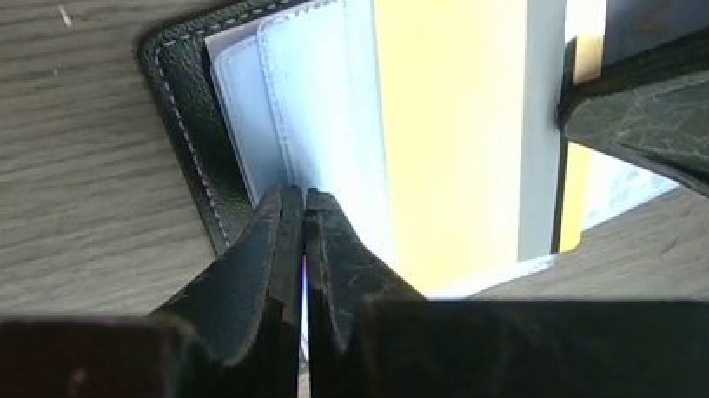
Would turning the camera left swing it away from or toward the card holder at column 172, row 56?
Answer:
toward
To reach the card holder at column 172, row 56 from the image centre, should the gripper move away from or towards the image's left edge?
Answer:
towards
